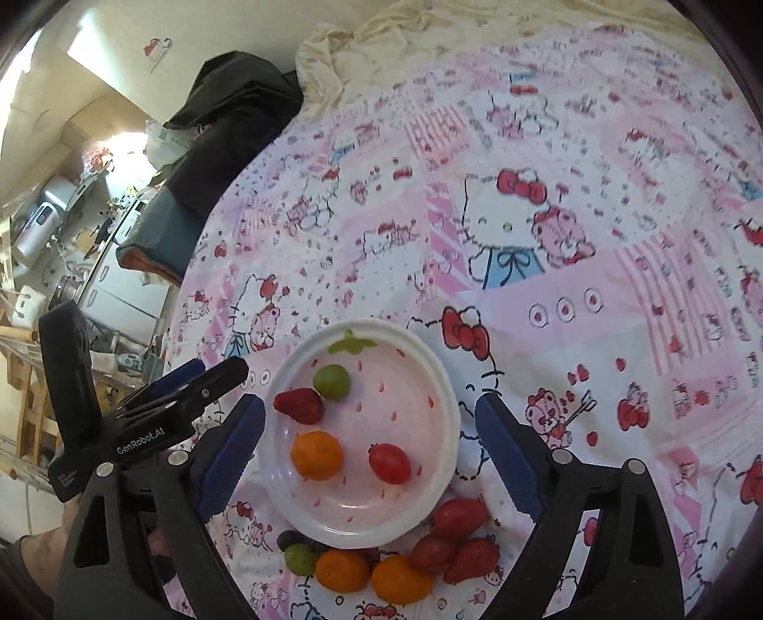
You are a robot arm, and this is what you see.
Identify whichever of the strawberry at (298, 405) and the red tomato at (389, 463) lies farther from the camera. That would be the strawberry.
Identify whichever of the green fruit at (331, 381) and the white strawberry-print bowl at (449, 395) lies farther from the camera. That would be the green fruit.
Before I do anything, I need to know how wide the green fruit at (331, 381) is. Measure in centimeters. My estimate is 3.6 cm.
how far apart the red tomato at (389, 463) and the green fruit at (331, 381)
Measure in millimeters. Looks like 93 mm.
